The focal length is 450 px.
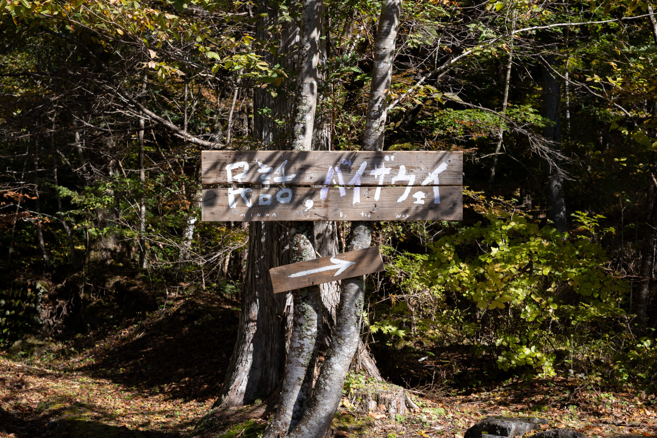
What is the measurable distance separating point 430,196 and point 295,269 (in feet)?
3.42

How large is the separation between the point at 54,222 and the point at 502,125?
13.6 m

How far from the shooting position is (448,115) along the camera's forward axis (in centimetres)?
740

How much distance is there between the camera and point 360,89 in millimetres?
5238

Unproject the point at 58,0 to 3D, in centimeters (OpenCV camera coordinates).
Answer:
(-260, -210, 432)

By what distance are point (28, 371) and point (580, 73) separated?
12146 millimetres

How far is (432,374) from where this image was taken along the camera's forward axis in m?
6.21

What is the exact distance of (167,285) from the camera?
11.3 m

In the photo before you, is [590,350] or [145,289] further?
[145,289]

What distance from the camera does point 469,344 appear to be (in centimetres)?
634

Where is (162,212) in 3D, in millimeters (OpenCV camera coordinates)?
(-3788, -141, 10219)

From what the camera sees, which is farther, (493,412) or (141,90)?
(141,90)

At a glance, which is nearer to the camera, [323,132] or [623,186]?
[323,132]

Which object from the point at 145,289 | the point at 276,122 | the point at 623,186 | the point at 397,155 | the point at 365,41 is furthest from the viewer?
the point at 145,289

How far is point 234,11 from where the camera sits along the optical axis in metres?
6.41

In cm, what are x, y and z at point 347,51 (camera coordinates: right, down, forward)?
(19, -170, 456)

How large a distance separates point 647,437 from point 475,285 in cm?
205

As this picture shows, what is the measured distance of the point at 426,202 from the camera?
306cm

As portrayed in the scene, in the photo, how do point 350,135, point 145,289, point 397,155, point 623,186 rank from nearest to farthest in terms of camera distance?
point 397,155 < point 350,135 < point 623,186 < point 145,289

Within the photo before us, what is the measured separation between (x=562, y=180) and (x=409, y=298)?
223 inches

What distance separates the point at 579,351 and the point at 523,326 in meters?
0.86

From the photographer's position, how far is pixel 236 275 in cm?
1139

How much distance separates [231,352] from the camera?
7949 millimetres
